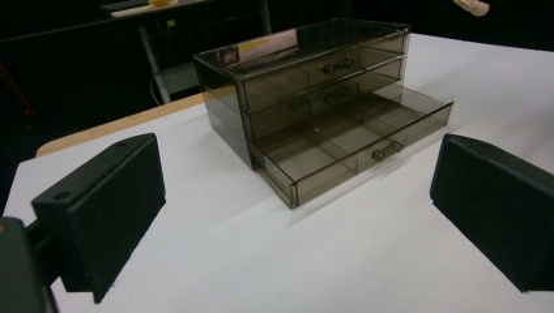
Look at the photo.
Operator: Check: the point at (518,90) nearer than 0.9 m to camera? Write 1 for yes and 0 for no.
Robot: 1
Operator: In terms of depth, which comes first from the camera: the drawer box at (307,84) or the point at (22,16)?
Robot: The drawer box at (307,84)
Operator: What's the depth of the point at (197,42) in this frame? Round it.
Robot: 1.9 m
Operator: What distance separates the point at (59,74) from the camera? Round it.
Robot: 1.7 m
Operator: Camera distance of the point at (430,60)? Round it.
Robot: 0.5 m
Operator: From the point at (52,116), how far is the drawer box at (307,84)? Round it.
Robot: 2.0 m
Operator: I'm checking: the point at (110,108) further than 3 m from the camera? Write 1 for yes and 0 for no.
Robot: 0
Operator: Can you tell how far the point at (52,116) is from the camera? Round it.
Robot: 1.7 m
